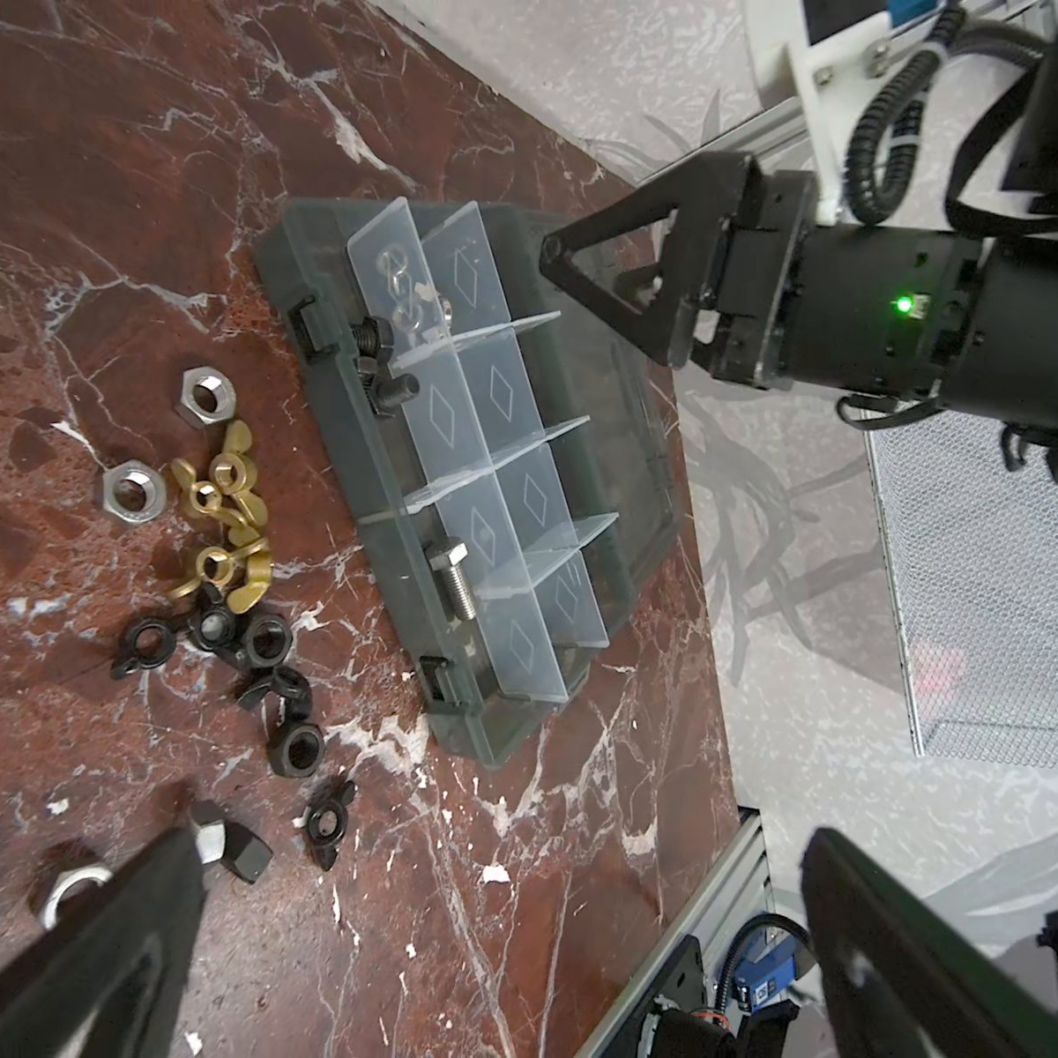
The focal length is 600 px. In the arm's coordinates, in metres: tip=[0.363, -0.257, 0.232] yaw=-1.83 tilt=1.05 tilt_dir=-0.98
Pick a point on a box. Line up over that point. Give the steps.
Box: pixel (488, 747)
Going straight down, the gripper lands at: (81, 762)
Gap right in the picture ≈ 0.180 m
Gap up in the picture ≈ -0.005 m (measured in the arm's xy plane; from this camera angle, the point appears above the landing spot)
Picture right, in the arm's axes = (cos(yaw), sin(yaw)) = (cos(-1.83), sin(-1.83)) = (-0.256, -0.967)
Picture up, in the arm's axes = (-sin(yaw), cos(yaw)) = (0.967, -0.256)
Move = gap right × picture right + gap up × picture up = 0.180 × (-0.256, -0.967) + (-0.005) × (0.967, -0.256) = (-0.051, -0.173) m
Goal = tip + move = (0.363, -0.257) + (-0.051, -0.173) = (0.312, -0.430) m
Distance to move = √((-0.051)² + (-0.173)²) = 0.180 m
Lined up already (within 0.02 m)? 0.180 ≥ 0.02, so no
